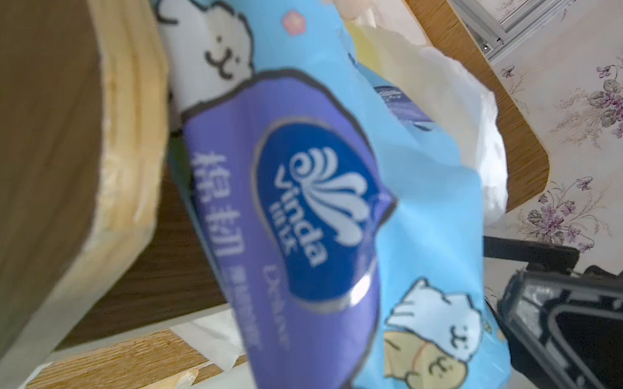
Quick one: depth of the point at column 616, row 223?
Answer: 61.9 cm
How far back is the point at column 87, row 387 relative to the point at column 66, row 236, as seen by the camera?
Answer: 17.7 cm
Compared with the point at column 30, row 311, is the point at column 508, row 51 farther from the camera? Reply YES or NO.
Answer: YES
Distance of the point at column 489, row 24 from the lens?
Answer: 66.8 cm
